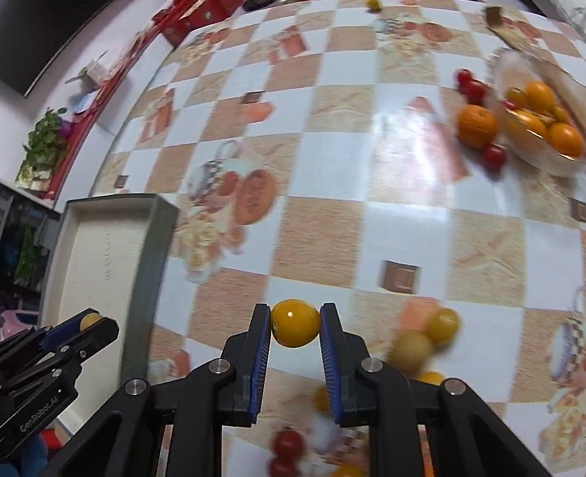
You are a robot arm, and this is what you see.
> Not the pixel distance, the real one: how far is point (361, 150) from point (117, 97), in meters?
Straight line: 1.745m.
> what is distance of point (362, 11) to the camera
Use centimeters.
Around 29.4cm.
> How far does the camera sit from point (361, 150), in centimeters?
Estimated at 21.8cm.
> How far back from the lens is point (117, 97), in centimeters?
129.5cm.
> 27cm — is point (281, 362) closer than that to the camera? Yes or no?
yes
